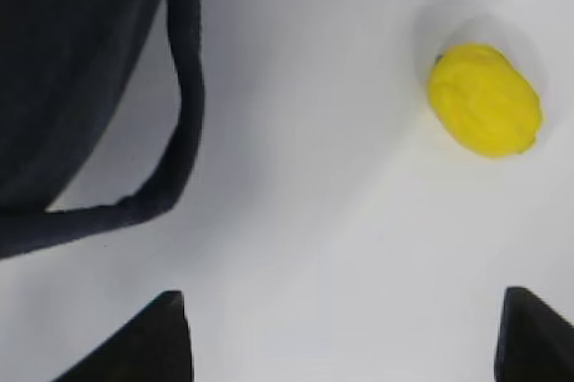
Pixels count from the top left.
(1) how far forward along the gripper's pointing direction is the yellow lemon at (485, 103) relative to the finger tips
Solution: 0.201 metres.
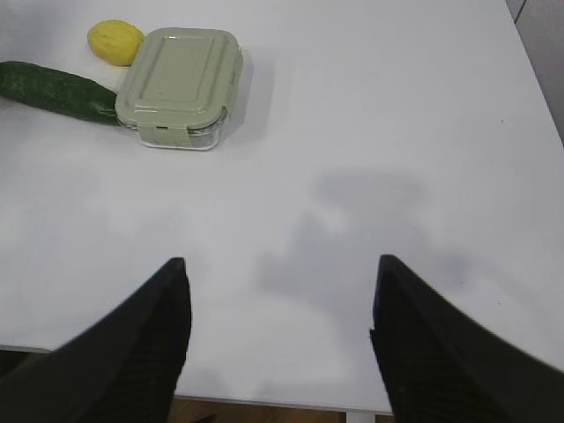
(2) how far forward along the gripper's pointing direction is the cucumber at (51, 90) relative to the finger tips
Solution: 0.352 metres.
